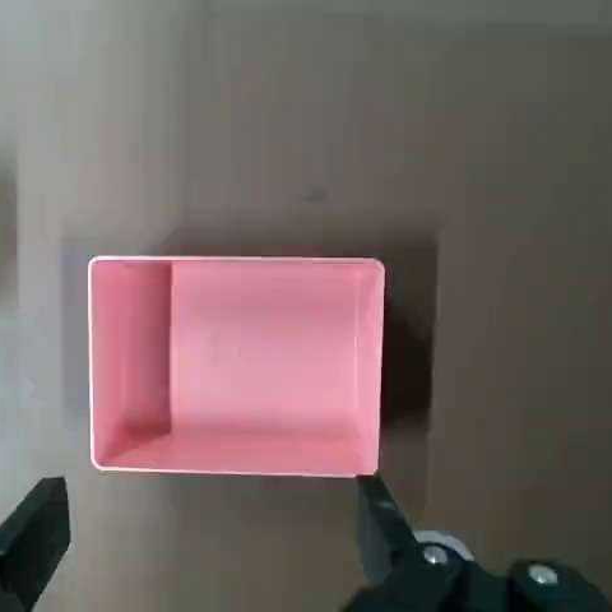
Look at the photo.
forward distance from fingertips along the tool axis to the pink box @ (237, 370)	0.40 meters
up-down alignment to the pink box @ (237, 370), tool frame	0.06 meters down
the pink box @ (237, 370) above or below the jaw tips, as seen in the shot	above
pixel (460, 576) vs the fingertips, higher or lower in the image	lower
